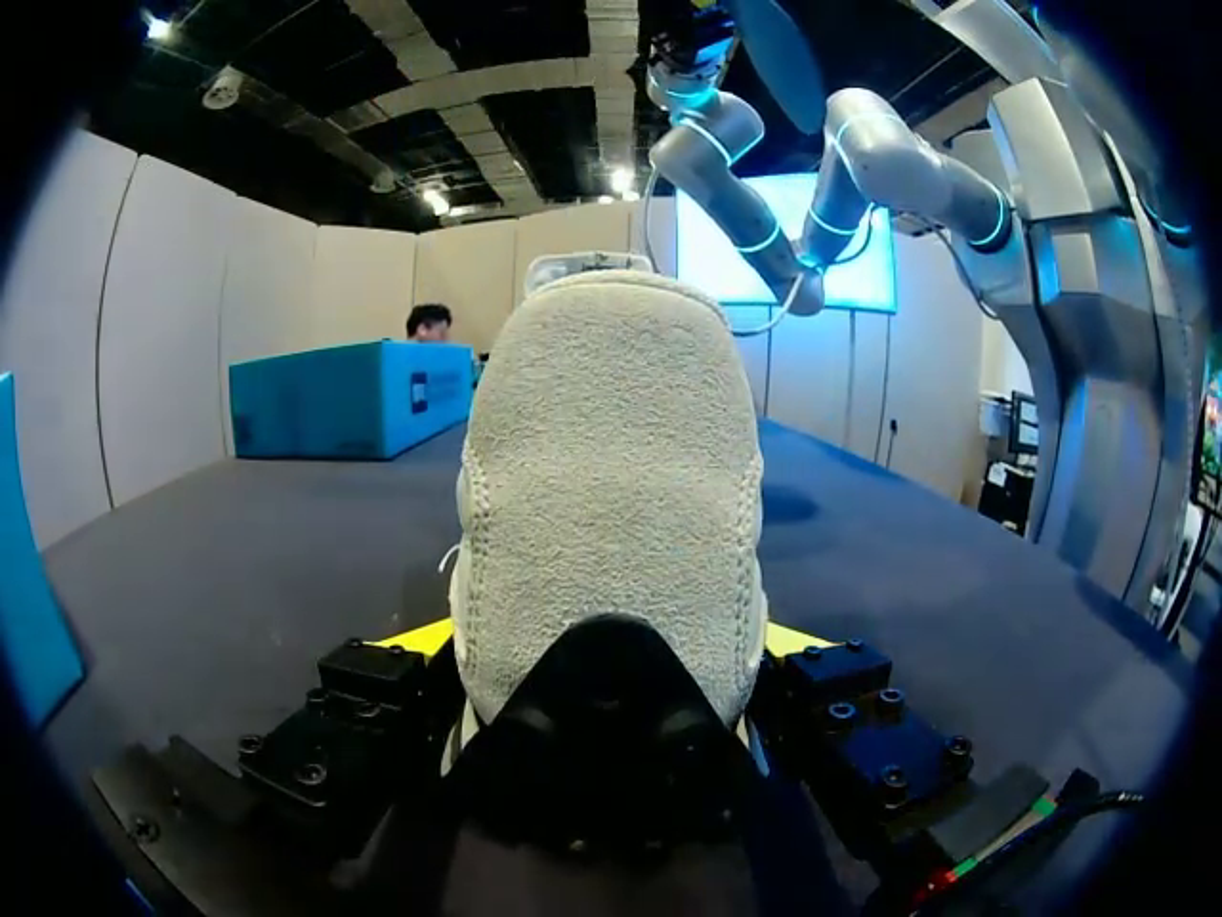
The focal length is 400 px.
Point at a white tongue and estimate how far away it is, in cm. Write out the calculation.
Position in the image: (608, 482)
Opposite edges: (459, 496), (758, 496)
Size in the image = 758 - 459 = 299 px
Real size ~ 6.7 cm
Distance = focal length * real size / size in the image = 400 * 6.7 / 299 = 9.0 cm
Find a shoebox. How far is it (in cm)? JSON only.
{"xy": [371, 400], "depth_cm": 40.6}
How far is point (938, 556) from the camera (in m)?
0.212
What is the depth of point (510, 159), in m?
3.993
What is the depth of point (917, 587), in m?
0.180
